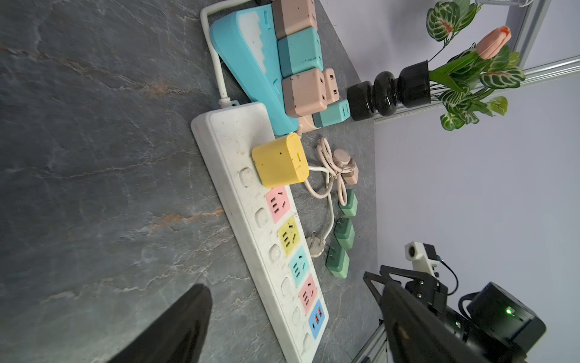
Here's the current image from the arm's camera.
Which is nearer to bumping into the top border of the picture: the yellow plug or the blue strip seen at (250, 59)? The blue strip
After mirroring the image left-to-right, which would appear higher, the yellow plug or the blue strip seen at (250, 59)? The blue strip
